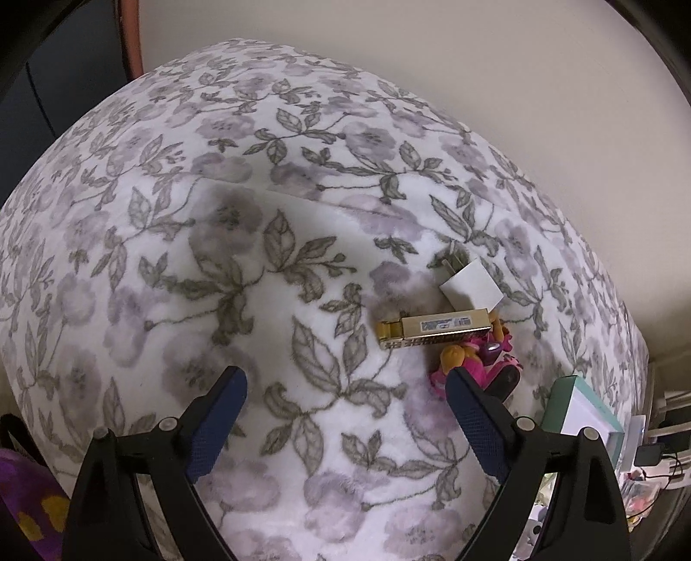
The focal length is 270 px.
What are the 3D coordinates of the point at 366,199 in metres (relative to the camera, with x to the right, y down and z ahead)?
(0.021, -0.090, 0.232)

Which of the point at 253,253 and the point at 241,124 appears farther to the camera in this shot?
the point at 241,124

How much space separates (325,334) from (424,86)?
1.388ft

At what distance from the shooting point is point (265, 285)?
0.187 metres

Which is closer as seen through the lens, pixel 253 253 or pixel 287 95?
pixel 253 253

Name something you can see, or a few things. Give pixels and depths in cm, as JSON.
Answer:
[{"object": "white charger plug", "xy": [470, 286], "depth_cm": 19.4}, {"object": "floral blanket", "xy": [268, 276], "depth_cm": 18.9}, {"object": "gold harmonica", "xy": [432, 330], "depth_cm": 17.0}, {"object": "pink toy", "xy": [476, 364], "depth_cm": 16.1}]

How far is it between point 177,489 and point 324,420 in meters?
0.130

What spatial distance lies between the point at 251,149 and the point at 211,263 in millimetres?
133

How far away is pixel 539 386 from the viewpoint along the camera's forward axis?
0.673ft

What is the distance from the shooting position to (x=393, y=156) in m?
0.262

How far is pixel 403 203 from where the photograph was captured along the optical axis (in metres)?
0.239

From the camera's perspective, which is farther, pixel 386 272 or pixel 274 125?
pixel 274 125

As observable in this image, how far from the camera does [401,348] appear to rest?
0.192 m

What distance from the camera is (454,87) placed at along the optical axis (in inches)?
11.73

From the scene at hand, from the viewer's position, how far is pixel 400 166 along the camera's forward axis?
0.257 meters

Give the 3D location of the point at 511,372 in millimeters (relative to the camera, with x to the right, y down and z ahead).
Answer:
(115, 52, 152)

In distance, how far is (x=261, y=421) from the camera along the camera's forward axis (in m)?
0.155

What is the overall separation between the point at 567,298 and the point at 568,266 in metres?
0.056
